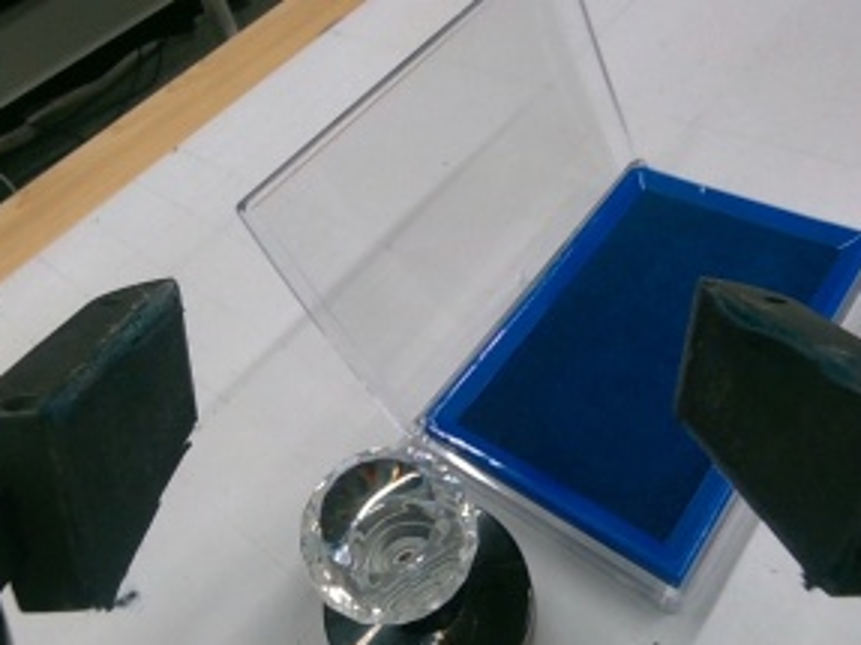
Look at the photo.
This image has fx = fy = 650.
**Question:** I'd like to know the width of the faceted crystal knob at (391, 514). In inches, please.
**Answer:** It measures about 1.3 inches.

